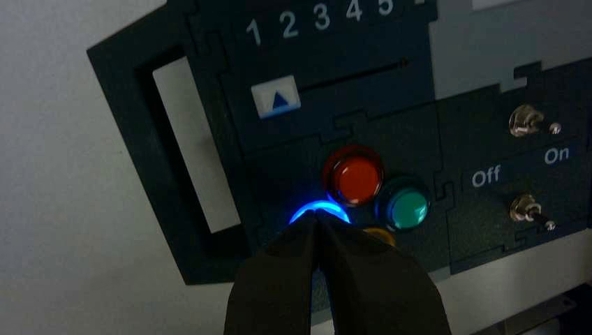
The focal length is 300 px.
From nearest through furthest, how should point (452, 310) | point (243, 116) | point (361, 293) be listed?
point (361, 293) → point (243, 116) → point (452, 310)

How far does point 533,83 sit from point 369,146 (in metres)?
0.096

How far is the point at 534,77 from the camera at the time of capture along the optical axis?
15.9cm

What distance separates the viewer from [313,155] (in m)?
0.148

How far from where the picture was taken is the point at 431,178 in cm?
16.4

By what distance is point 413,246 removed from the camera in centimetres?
17.4

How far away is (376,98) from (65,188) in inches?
8.41

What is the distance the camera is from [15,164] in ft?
0.652

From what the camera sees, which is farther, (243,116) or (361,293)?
(243,116)

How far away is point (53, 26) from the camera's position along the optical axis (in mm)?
180

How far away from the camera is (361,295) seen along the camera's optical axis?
2.85 inches

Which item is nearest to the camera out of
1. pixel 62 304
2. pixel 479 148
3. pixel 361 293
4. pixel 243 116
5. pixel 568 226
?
pixel 361 293

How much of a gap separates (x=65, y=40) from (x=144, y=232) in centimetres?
13.7

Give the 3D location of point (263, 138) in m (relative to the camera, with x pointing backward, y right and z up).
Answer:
(-0.142, -0.015, 0.014)

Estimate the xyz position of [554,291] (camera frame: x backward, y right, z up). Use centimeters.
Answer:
(-32.8, 28.4, -13.5)

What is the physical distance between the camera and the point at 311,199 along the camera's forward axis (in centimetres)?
15.4

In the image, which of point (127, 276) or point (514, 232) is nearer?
point (514, 232)

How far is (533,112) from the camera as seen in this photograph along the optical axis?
6.37 inches

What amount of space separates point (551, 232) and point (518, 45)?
12.1 centimetres

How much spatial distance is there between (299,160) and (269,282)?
8.0 centimetres

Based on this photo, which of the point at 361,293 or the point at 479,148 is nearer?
the point at 361,293

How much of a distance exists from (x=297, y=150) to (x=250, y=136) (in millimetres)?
24

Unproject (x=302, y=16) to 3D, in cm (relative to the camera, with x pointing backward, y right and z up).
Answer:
(-13.0, 0.3, 6.6)
